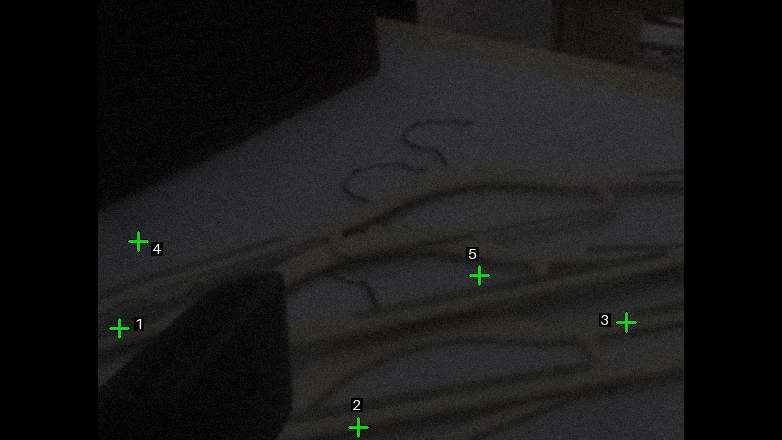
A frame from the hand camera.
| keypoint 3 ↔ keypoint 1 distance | 23.2 centimeters |
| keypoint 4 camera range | 35.4 centimeters |
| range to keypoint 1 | 29.6 centimeters |
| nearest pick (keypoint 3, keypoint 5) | keypoint 3 |
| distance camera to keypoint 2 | 23.2 centimeters |
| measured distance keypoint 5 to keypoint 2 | 10.3 centimeters |
